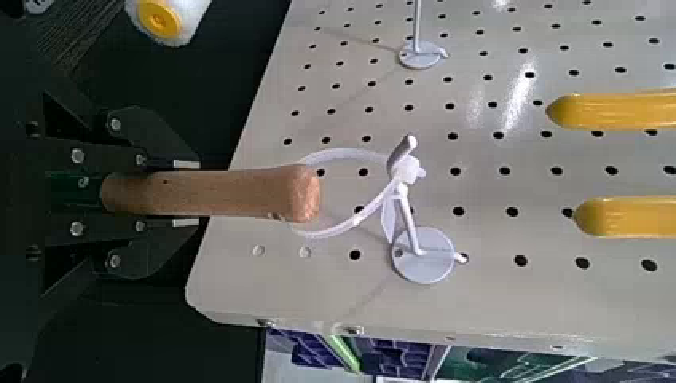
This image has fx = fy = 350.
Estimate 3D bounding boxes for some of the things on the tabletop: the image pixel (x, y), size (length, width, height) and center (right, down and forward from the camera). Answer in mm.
1. white plastic hook stand: [423, 254], [41, 31, 98], [38, 8, 147] mm

